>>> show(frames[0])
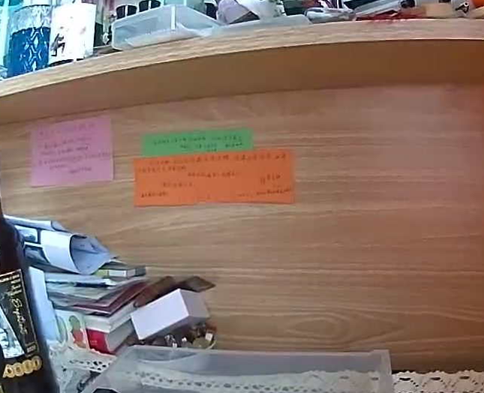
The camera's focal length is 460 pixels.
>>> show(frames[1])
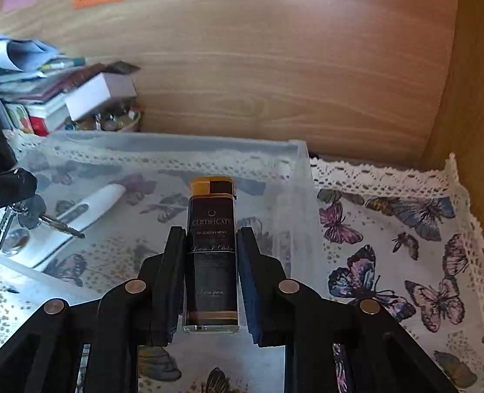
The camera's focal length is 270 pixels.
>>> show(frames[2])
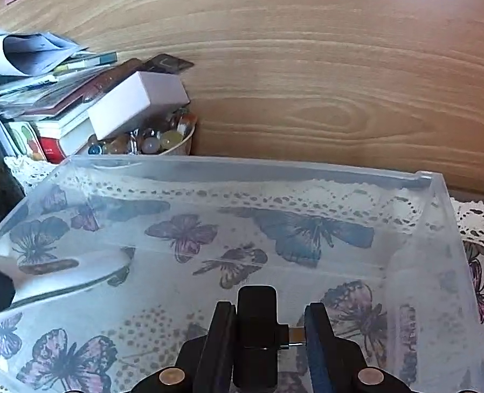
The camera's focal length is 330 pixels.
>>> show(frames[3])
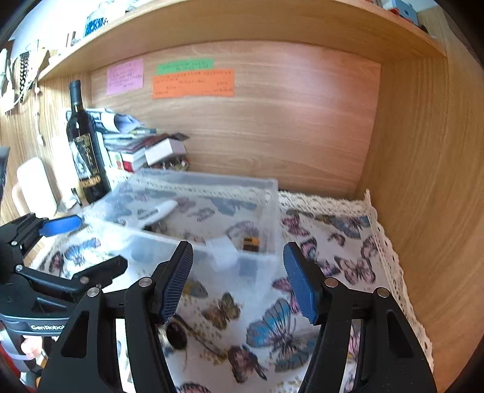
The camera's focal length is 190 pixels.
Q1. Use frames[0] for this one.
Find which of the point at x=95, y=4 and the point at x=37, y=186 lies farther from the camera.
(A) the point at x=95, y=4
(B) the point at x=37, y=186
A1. (B)

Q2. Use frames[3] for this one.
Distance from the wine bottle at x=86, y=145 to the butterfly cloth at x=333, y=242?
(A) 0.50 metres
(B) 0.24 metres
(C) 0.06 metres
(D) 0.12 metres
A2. (A)

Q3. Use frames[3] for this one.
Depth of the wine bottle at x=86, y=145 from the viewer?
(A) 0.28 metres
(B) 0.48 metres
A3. (A)

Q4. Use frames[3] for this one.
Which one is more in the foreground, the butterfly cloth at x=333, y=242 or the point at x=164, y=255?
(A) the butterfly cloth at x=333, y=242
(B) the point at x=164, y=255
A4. (B)

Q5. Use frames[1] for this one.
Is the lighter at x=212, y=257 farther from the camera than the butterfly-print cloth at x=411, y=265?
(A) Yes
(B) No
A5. (B)

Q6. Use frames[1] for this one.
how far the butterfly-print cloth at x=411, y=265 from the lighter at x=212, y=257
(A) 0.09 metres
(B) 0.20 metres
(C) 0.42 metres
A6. (B)

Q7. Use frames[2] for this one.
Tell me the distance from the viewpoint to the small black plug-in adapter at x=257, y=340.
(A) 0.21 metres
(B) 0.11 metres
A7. (B)

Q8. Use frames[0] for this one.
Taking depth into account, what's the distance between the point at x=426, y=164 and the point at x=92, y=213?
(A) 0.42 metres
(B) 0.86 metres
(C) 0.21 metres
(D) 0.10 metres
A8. (A)

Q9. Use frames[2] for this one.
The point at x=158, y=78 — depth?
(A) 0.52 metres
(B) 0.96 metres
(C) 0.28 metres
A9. (C)

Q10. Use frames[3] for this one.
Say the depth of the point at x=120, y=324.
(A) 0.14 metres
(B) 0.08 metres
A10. (A)

